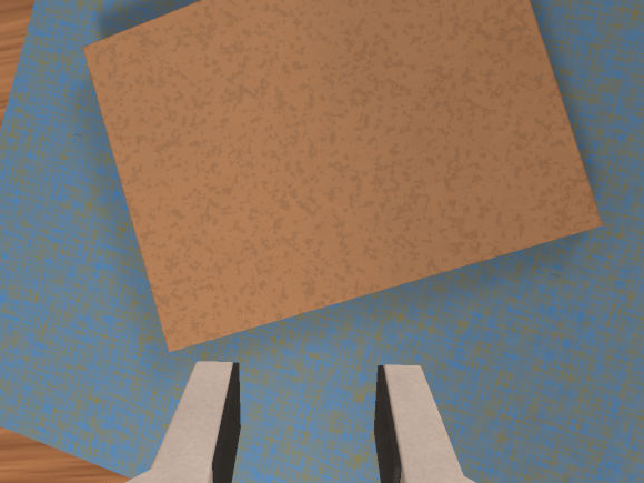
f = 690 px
Figure out the depth difference between pixel (64, 167) and the closer pixel (539, 188) 7.4 cm.
Determine whether the box at (333, 143) is positioned at a distance of less than 20 cm from the camera. Write 1 for yes and 0 for no. 0
Tell me the distance from the viewpoint to pixel (207, 294). 36.8 cm.
Please determine how far apart pixel (539, 188) and pixel (272, 366) are. 17.2 cm.
What's the straight distance from the box at (333, 143) over to pixel (503, 390)? 15.7 cm.
Camera distance of pixel (503, 390)? 36.6 cm.
How far away from the viewer does pixel (555, 403) sit? 36.1 cm.
